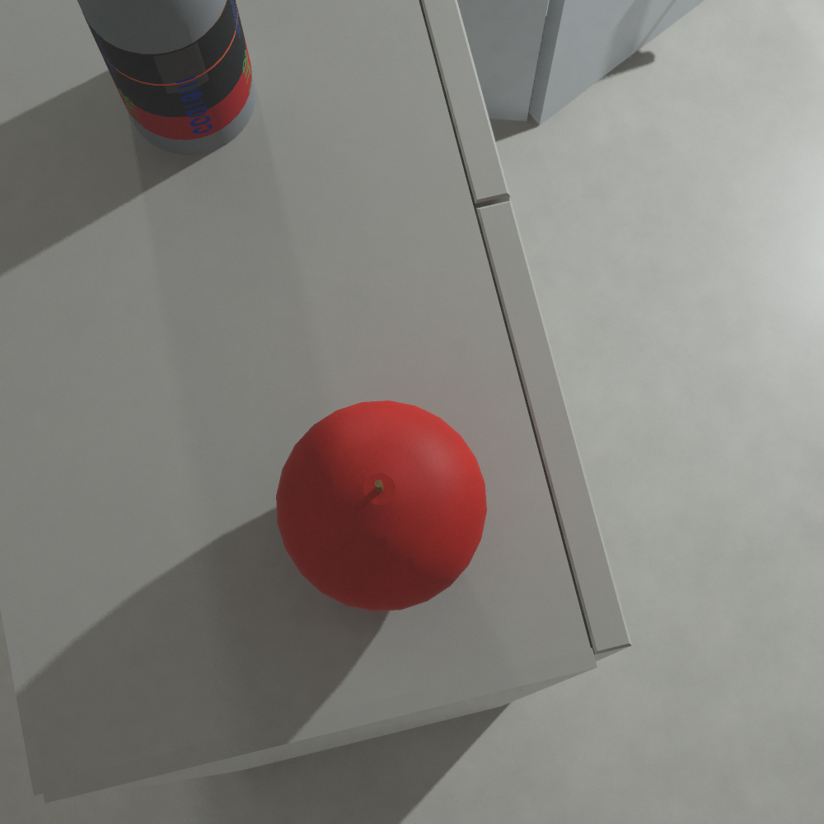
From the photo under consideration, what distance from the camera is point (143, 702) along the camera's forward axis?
0.53 metres

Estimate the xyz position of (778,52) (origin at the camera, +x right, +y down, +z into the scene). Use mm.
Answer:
(311, -305, 1243)

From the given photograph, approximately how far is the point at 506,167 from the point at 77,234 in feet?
2.30

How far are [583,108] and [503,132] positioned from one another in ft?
0.23

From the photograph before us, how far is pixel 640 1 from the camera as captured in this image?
1.14 metres

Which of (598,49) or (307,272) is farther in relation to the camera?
(598,49)

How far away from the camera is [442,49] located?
0.58 metres

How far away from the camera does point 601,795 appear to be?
3.638 ft

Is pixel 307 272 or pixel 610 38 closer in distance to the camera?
pixel 307 272

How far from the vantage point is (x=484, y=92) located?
1181 mm

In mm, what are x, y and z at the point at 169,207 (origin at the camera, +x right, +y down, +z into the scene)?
(-94, -79, 566)

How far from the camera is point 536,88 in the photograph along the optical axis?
1.18 metres

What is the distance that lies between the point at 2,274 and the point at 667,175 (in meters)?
0.77

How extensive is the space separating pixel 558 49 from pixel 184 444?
65.0 cm

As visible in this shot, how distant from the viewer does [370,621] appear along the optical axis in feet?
1.74

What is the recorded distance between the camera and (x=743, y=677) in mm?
1128

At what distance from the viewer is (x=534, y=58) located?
1117 mm

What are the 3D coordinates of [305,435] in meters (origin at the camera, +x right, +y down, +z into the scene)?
(-0.036, 0.008, 0.500)

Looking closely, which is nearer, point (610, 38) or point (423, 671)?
point (423, 671)

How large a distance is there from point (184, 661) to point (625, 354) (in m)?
0.72

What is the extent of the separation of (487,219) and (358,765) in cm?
65.1
